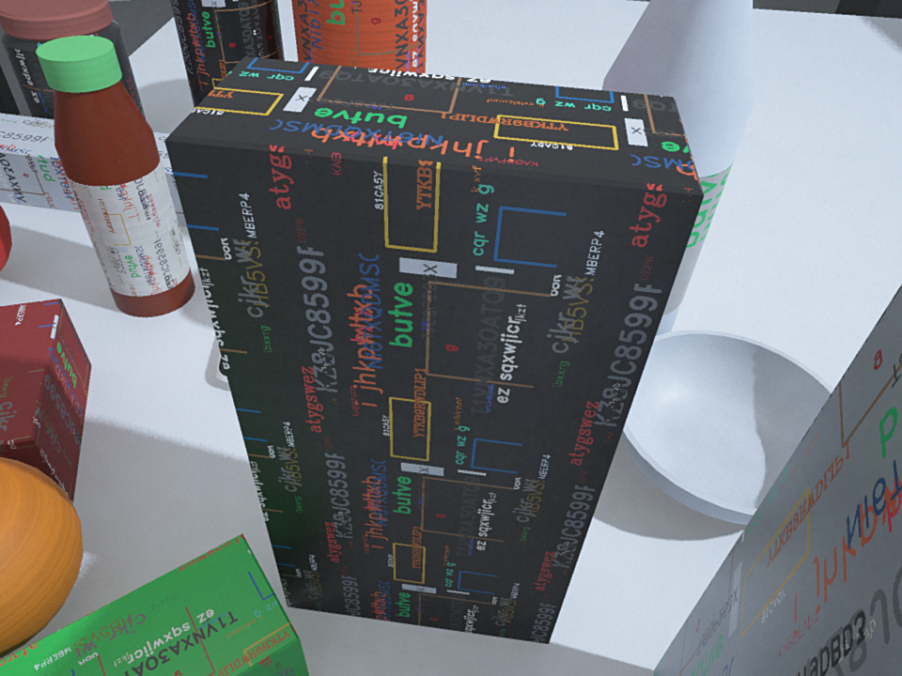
How much deeper does the bowl at [720, 419] sit in the image than the spot at [443, 233]? Report lengths in centimeters. Tell me briefly.
Around 19 cm deeper.
How long would a straight line from the box at [431, 321] to the bowl at [720, 419] be? Report lengths in centimeters. Answer in a sentence.
I get 23 cm.
How far does the box at [431, 321] lie from the point of view of this shot? Report lengths in centimeters. Tell me briefly.
Depth: 14 cm.
